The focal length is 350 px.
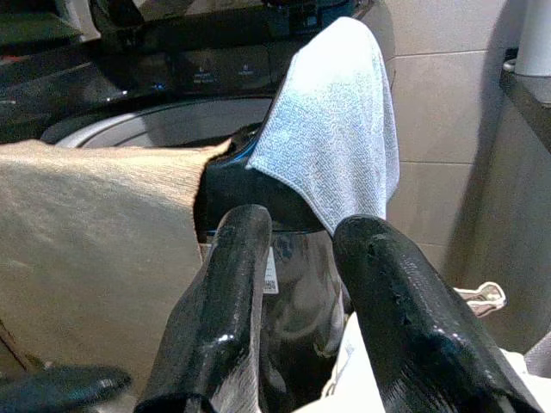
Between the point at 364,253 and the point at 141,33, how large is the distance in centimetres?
76.1

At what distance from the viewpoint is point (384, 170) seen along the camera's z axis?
33.9 centimetres

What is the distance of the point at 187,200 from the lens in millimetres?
253

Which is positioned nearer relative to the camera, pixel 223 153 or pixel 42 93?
pixel 223 153

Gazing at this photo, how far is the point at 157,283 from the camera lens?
0.304 metres

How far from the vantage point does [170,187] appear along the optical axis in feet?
0.861

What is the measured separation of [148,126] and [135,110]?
0.040 meters

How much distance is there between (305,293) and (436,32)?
78.7 centimetres

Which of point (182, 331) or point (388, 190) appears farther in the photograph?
point (388, 190)

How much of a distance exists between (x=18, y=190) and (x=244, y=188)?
225 mm

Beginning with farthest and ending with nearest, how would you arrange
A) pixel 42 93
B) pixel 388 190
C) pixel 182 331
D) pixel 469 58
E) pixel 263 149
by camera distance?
pixel 469 58, pixel 42 93, pixel 388 190, pixel 263 149, pixel 182 331

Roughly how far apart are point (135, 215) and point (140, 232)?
1.5 centimetres

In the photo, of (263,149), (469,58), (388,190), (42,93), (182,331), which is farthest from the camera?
(469,58)

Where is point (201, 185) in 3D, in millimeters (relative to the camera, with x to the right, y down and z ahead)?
(-51, -12, 255)

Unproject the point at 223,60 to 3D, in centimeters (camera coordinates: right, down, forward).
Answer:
(-8.8, -26.6, 65.3)

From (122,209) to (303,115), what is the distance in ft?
0.524

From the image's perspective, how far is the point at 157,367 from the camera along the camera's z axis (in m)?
0.056

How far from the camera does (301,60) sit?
0.302 metres

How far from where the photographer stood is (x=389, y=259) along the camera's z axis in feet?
0.231

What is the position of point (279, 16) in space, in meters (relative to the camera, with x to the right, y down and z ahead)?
(0.016, -0.304, 0.567)

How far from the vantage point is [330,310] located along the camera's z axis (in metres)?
0.301

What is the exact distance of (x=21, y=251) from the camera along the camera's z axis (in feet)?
1.178

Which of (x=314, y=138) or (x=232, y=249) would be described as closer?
(x=232, y=249)
